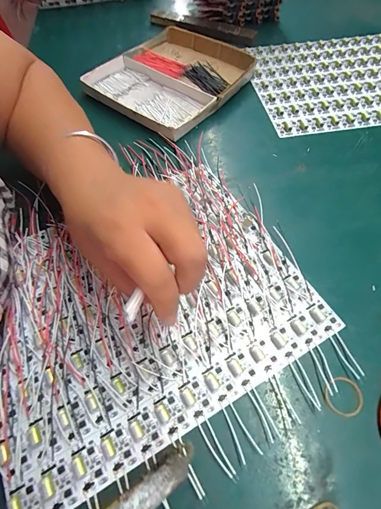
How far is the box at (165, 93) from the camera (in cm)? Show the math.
Edge pixels: (80, 79), (255, 58)
True size ≈ 27.3 cm
Size in the image = √((255 − 80)² + (79 − 58)²) = 176 px
Focal length ≈ 300 px
Distance = focal length × true size ÷ size in the image = 300 × 27.3 ÷ 176 = 46.5 cm
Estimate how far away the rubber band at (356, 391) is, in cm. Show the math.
Edge pixels: (343, 376), (343, 417)
True size ≈ 3.2 cm
Size in the image = 417 − 376 = 41 px
Distance = focal length × true size ÷ size in the image = 300 × 3.2 ÷ 41 = 23.4 cm
